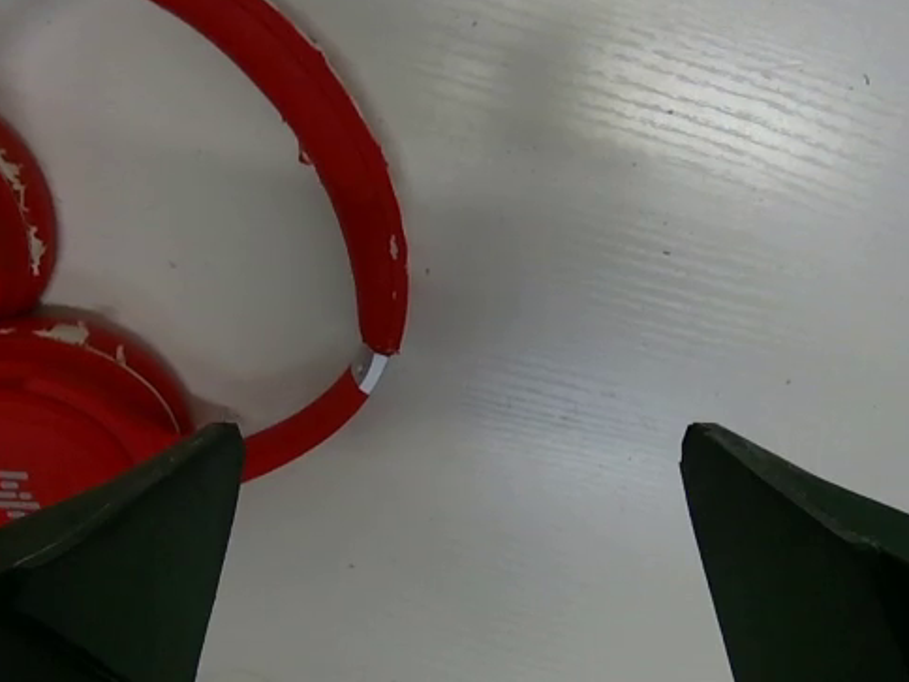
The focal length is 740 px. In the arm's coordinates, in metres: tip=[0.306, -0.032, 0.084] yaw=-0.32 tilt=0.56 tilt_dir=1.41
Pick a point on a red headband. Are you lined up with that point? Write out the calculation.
Red headband: pixel (352, 194)
Where the gripper would land: (493, 307)
Error right in the picture: about -0.039 m
Error up in the picture: about 0.040 m
Picture right, in the arm's axes = (cos(yaw), sin(yaw)) = (cos(-0.32), sin(-0.32)) = (0.949, -0.315)
Picture up, in the arm's axes = (-sin(yaw), cos(yaw)) = (0.315, 0.949)
Move = error right * picture right + error up * picture up = -0.039 * (0.949, -0.315) + 0.040 * (0.315, 0.949) = (-0.024, 0.050) m
New position = tip + move = (0.306, -0.032) + (-0.024, 0.050) = (0.282, 0.018) m
Distance to move = sqrt((-0.024)^2 + 0.050^2) = 0.055 m
Lined up (within 0.02 m)? 0.055 >= 0.02, so no
